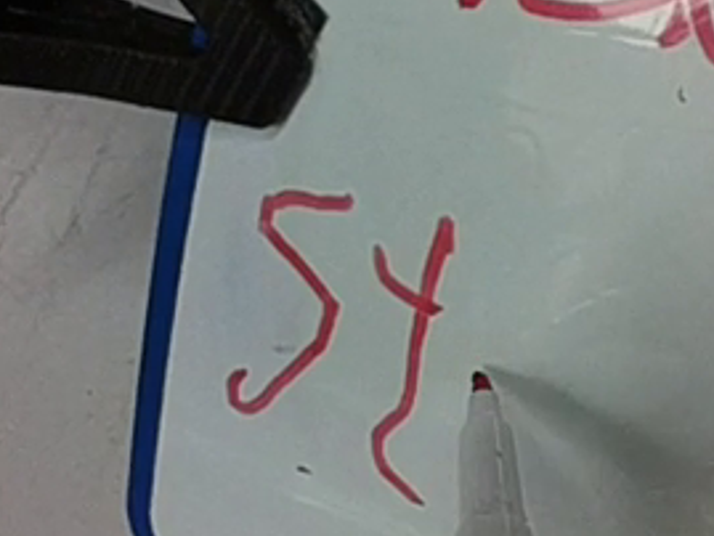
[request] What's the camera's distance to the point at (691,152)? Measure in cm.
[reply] 11.8
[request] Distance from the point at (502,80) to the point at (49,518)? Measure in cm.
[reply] 17.9
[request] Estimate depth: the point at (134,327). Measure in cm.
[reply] 27.0
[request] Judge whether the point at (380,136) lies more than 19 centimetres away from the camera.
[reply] no
